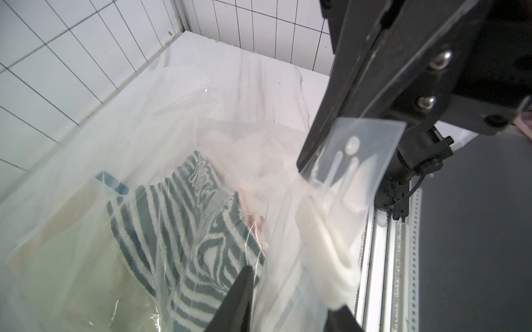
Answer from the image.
**how far is the folded towel near (187, 229) off the gripper centerline, left or right? A rough figure will do.**
Left 165 mm

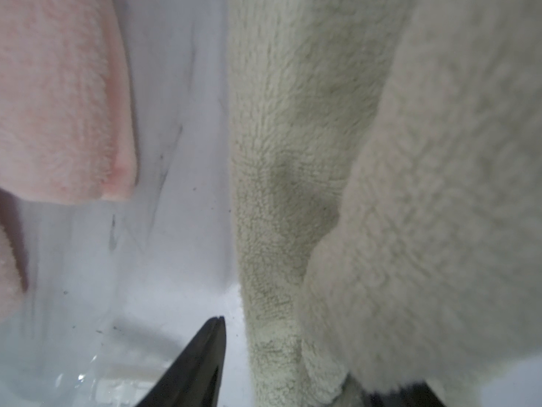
**how far is the pink towel near (31, 83) off the gripper centerline, left or right? A rough figure will do.**
Left 72 mm

